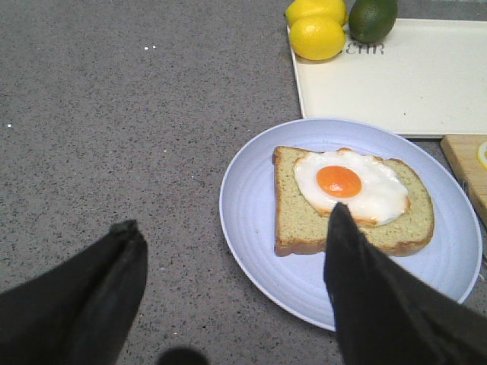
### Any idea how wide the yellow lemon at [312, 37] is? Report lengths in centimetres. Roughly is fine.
Roughly 7 cm.

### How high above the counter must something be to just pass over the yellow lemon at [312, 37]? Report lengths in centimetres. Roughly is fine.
Roughly 6 cm.

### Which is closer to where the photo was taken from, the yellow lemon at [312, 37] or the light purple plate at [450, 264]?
The light purple plate.

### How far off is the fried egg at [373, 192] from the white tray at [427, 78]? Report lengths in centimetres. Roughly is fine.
Roughly 26 cm.

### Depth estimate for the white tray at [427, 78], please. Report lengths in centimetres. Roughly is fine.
Roughly 51 cm.

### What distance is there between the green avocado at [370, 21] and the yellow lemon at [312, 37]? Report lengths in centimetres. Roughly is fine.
Roughly 10 cm.

